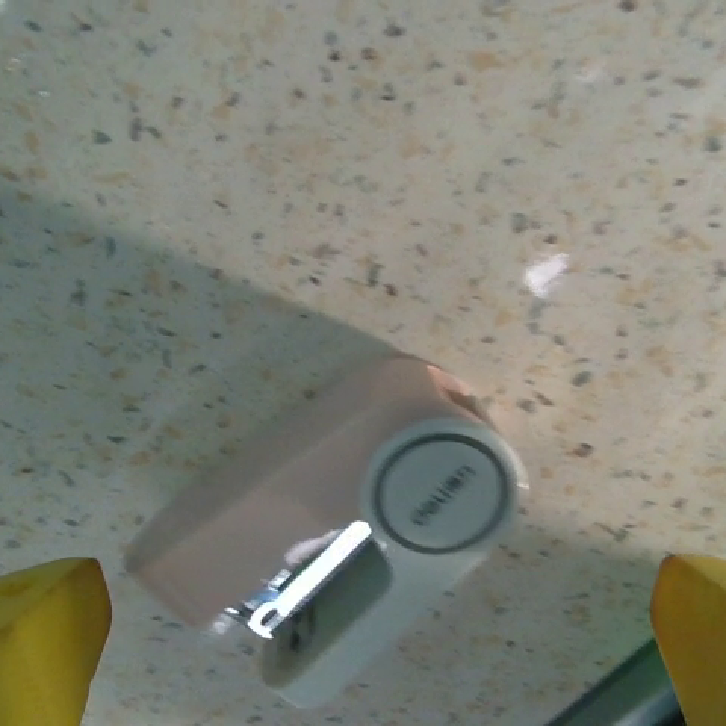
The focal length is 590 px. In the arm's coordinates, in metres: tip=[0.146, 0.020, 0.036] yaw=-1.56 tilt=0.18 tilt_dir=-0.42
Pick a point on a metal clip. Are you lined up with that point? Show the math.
Metal clip: pixel (339, 561)
Going straight down, the gripper lands at: (379, 580)
Gap right in the picture: about -0.006 m
Gap up in the picture: about 0.000 m
Picture right, in the arm's axes = (cos(yaw), sin(yaw)) = (cos(-1.56), sin(-1.56)) = (0.011, -1.000)
Picture up, in the arm's axes = (-sin(yaw), cos(yaw)) = (1.000, 0.011)
Move = gap right * picture right + gap up * picture up = -0.006 * (0.011, -1.000) + 0.000 * (1.000, 0.011) = (0.000, 0.006) m
Goal = tip + move = (0.146, 0.020) + (0.000, 0.006) = (0.146, 0.026) m
Distance to move = sqrt(0.000^2 + 0.006^2) = 0.006 m
Lined up (within 0.02 m)? 0.006 < 0.02, so yes
